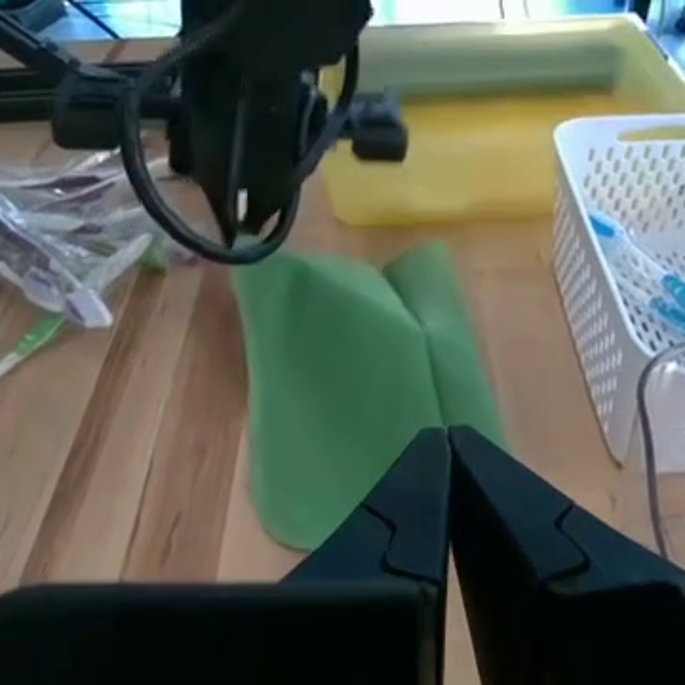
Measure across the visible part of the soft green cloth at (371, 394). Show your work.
True size ≈ 12.5 cm
Opposite edges: (249, 404), (488, 386)
Size in pixels = √((488 - 249)² + (404 - 386)²) = 240 px
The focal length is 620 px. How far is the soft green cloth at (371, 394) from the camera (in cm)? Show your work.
Depth = focal length × true size / size in pixels = 620 × 12.5 / 240 = 32.3 cm
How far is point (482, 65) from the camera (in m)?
0.526
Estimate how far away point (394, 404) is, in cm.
31.1
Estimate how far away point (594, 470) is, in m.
0.292
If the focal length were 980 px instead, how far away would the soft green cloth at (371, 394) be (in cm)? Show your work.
Depth = focal length × true size / size in pixels = 980 × 12.5 / 240 = 51.0 cm
